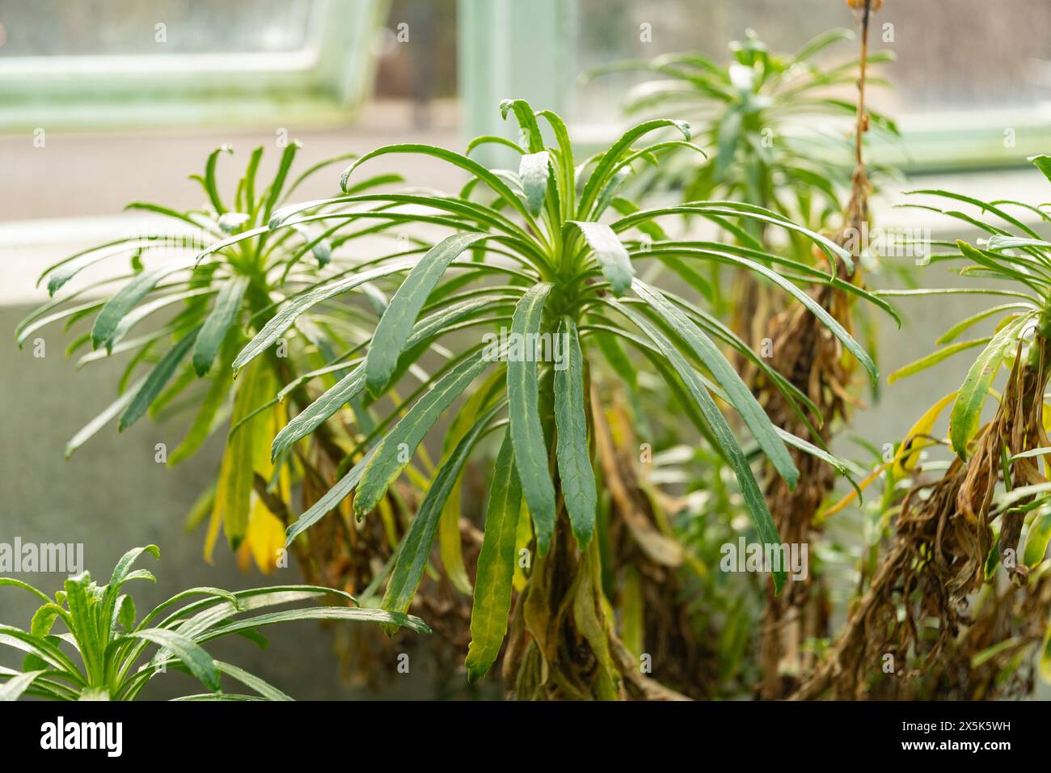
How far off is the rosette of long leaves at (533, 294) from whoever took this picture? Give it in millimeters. About 745 mm
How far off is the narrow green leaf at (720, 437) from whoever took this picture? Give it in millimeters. About 729 mm
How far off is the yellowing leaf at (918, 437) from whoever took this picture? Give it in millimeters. About 862 mm
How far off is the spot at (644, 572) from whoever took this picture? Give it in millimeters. About 1041 mm
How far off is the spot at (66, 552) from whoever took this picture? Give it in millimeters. About 1109 mm
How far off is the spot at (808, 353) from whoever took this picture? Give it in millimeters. About 924 mm
